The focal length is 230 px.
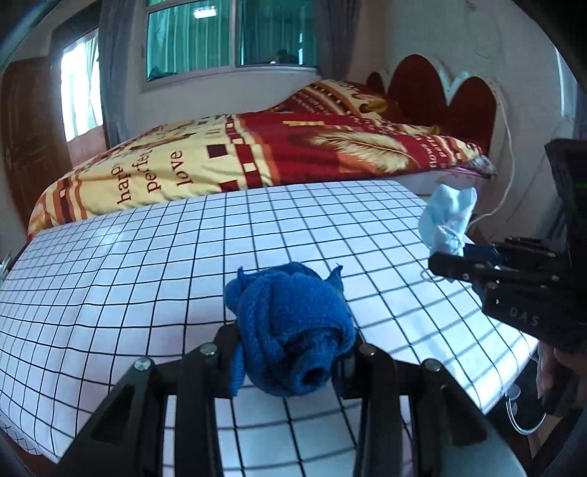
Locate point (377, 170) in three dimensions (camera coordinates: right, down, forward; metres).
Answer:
(0.249, -0.219, 0.556)

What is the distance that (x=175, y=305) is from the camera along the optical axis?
0.801 ft

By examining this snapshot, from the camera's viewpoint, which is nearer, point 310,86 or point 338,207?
point 338,207

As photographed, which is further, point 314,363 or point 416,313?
point 416,313

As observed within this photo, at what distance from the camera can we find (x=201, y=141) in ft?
1.631

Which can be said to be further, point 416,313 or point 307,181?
point 307,181

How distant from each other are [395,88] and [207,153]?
1.563 meters

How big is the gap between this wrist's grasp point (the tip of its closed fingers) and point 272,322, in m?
0.048

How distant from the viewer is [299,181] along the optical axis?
1.735 feet

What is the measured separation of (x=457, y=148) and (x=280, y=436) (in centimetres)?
99.5

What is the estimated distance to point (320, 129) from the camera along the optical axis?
0.613 meters

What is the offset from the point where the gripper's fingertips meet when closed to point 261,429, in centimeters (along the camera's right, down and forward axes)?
(-2.1, 11.2, 1.0)

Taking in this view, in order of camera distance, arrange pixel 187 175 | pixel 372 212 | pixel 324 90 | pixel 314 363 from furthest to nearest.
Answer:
1. pixel 324 90
2. pixel 187 175
3. pixel 372 212
4. pixel 314 363

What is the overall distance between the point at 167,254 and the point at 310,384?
314 millimetres

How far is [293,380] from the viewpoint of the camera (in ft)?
0.247

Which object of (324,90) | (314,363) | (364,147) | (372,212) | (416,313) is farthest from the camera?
(324,90)

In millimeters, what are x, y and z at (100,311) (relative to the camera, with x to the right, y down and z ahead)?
(-255, 84, 220)

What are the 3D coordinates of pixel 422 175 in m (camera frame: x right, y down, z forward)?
(0.449, -0.248, 0.622)

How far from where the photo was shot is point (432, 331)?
0.203 meters

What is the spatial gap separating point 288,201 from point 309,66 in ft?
6.268

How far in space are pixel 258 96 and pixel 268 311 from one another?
201.0 centimetres

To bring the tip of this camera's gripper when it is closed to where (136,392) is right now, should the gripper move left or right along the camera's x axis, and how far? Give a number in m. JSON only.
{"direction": "left", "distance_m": 0.047}

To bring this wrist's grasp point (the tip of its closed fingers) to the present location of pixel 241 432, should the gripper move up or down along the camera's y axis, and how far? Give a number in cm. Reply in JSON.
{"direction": "down", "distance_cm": 11.5}

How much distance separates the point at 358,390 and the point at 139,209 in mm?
553

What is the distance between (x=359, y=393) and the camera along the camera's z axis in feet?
0.215

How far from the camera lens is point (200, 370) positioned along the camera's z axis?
0.064 m

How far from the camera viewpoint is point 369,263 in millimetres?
300
